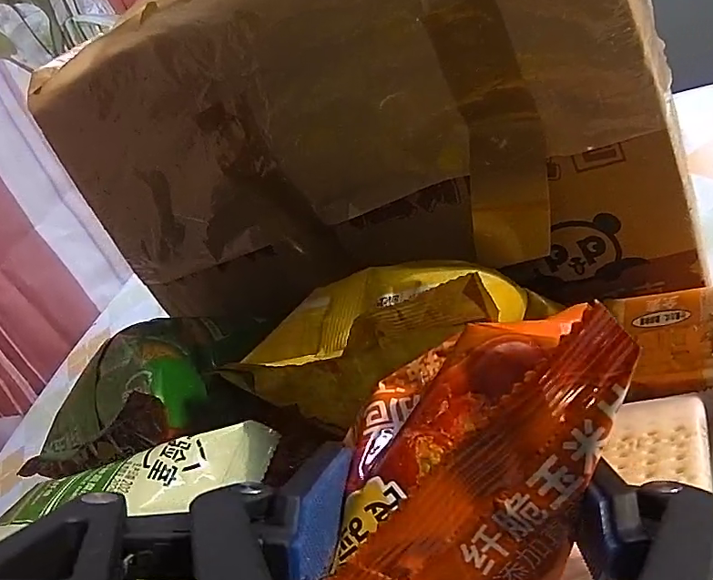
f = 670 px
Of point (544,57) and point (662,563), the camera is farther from point (544,57).
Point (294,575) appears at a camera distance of 3.6 inches.
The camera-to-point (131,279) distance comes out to 28.4 inches.
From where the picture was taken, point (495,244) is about 9.8 inches away.
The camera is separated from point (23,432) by 21.9 inches.
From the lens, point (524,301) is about 9.4 inches away.
